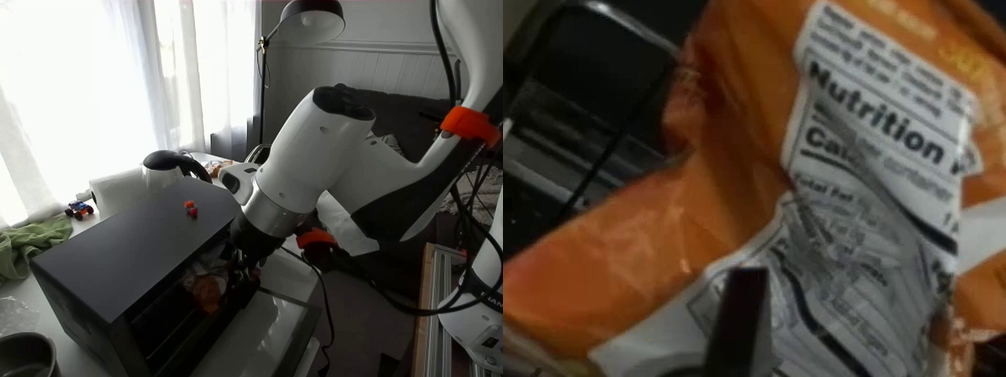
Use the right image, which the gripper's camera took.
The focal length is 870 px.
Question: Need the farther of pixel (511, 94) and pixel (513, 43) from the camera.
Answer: pixel (511, 94)

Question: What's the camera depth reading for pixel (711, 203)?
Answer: about 6.6 inches

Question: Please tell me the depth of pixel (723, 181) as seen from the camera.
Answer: about 6.6 inches

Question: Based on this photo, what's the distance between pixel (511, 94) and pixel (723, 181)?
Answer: about 2.7 inches

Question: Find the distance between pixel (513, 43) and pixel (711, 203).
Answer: about 2.1 inches

